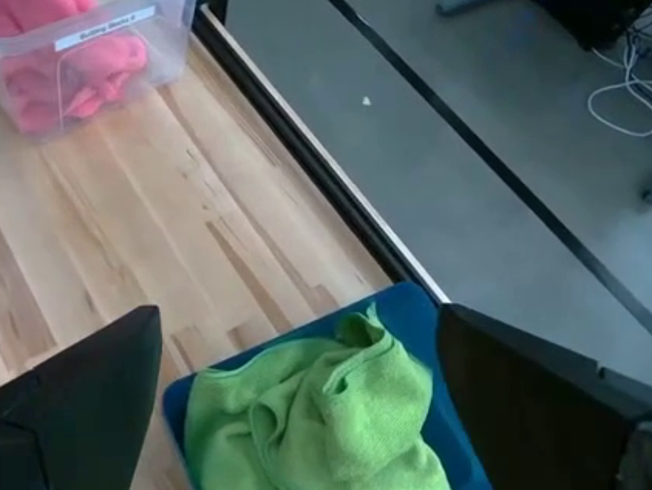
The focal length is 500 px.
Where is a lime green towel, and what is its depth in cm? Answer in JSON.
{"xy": [305, 447], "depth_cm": 35.4}
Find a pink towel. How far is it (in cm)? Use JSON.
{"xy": [65, 82], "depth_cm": 49.3}
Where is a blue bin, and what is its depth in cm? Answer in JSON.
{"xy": [405, 306], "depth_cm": 45.3}
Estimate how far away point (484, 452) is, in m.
0.09
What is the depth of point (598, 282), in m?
1.71
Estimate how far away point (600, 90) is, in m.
2.27
